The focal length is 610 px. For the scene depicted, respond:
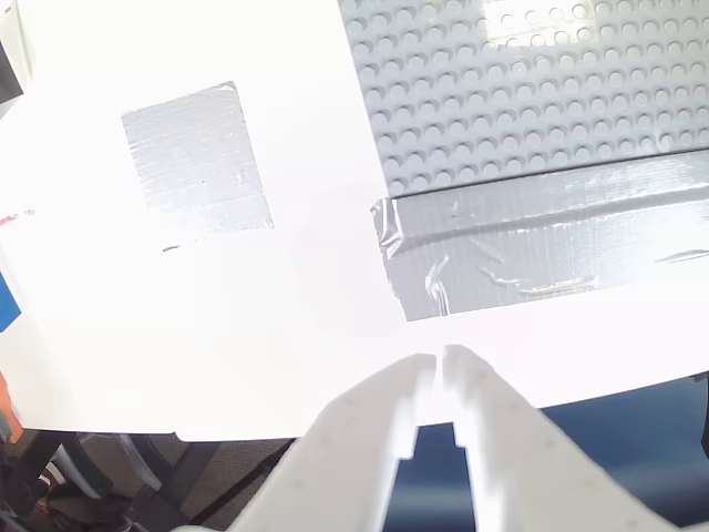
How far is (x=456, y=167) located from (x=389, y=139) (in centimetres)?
2.7

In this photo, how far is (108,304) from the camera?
0.841ft

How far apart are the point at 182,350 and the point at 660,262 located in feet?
0.71

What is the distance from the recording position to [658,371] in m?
0.25

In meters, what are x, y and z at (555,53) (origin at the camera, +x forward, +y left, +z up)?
(0.199, -0.065, 0.066)

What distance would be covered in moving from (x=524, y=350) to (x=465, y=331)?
0.093ft

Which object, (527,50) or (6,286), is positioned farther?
(6,286)

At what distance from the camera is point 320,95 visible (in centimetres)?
21.0

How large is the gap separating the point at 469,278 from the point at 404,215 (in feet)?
0.12

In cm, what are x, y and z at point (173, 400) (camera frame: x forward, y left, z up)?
(27.8, 10.1, -8.1)

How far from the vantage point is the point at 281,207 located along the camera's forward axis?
230 mm

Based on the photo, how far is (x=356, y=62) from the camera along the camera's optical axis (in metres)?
0.20

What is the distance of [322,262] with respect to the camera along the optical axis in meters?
0.24

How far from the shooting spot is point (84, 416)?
0.29m

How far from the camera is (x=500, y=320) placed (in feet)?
0.80

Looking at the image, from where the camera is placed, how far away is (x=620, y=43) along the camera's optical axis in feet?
0.64

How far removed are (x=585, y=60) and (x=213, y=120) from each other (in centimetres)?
14.0

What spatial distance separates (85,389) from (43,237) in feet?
0.29

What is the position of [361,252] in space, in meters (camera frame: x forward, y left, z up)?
(0.236, 0.005, -0.005)
